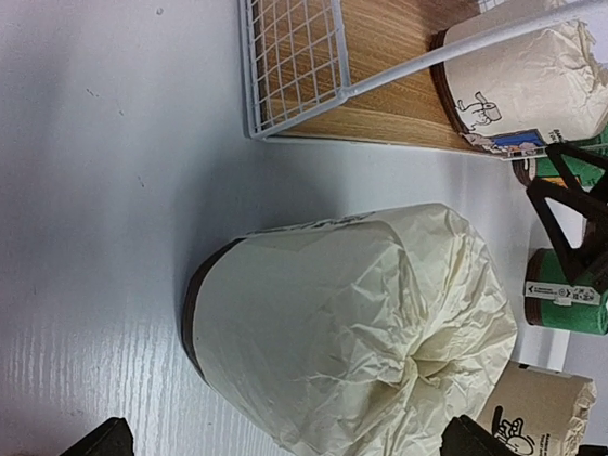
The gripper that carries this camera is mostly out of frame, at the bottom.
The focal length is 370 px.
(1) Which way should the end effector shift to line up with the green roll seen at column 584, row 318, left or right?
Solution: Right
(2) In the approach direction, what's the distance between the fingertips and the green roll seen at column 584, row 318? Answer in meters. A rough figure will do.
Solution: 0.21 m
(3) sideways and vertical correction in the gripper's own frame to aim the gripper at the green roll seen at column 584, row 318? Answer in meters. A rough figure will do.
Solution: Right 0.35 m, down 0.13 m
